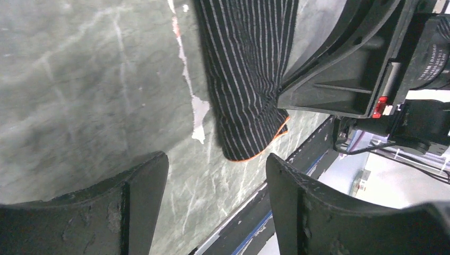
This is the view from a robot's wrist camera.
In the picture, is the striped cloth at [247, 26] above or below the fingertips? The striped cloth at [247, 26] appears above the fingertips in the picture.
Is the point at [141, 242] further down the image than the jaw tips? Yes.
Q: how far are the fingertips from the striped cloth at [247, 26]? Measured from the fingertips, the striped cloth is 91 mm away.
